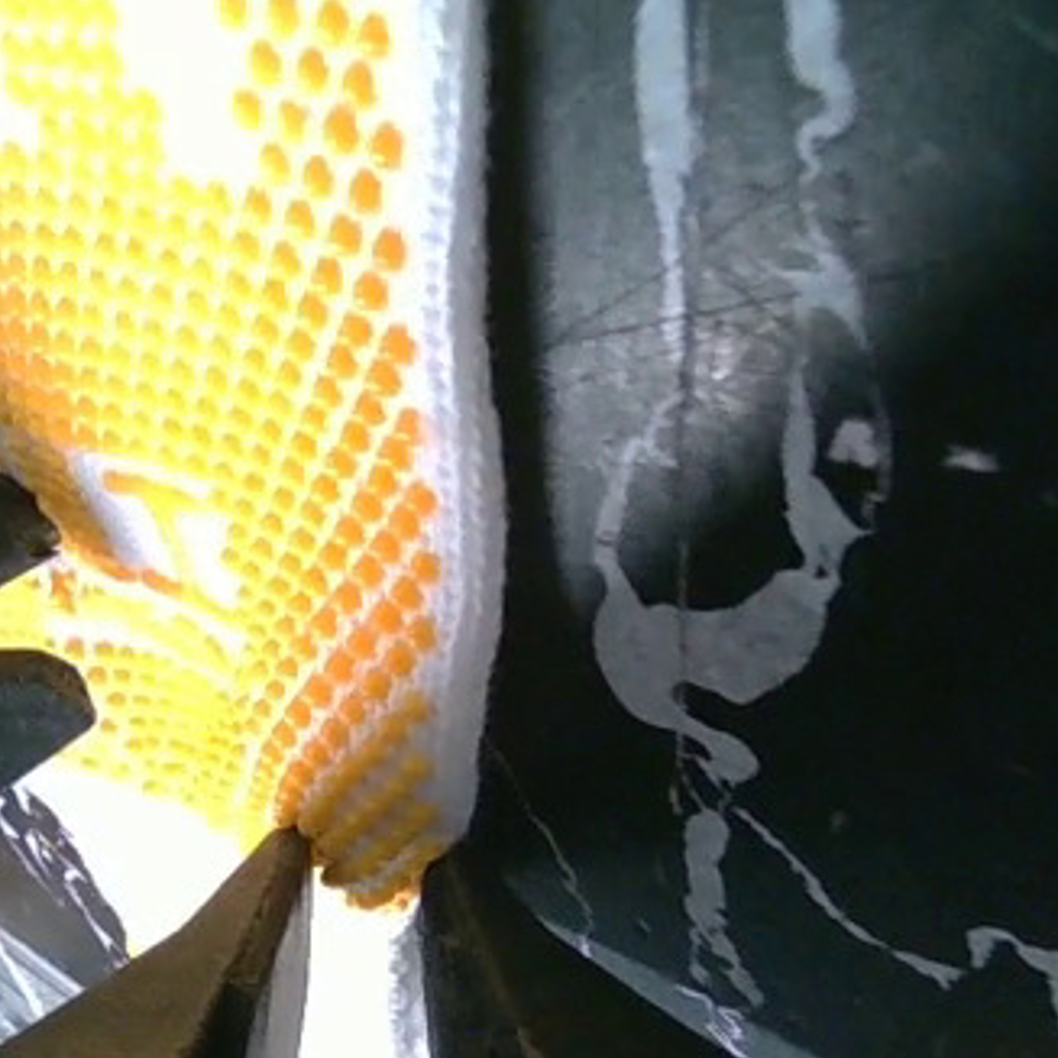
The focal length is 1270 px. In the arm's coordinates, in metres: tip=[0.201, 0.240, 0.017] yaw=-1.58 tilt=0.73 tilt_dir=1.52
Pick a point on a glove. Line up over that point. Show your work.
Glove: pixel (82, 195)
Going straight down, the gripper lands at: (369, 853)
Offset right in the picture ≈ -0.032 m
Offset up in the picture ≈ 0.071 m
Picture right, in the arm's axes = (cos(yaw), sin(yaw)) = (cos(-1.58), sin(-1.58)) = (-0.009, -1.000)
Picture up, in the arm's axes = (-sin(yaw), cos(yaw)) = (1.000, -0.009)
Move = offset right × picture right + offset up × picture up = -0.032 × (-0.009, -1.000) + 0.071 × (1.000, -0.009) = (0.071, 0.031) m
Target = tip + move = (0.201, 0.240) + (0.071, 0.031) = (0.272, 0.271) m
Distance to move = √(0.071² + 0.031²) = 0.077 m
Lined up already (within 0.02 m)? 0.077 ≥ 0.02, so no
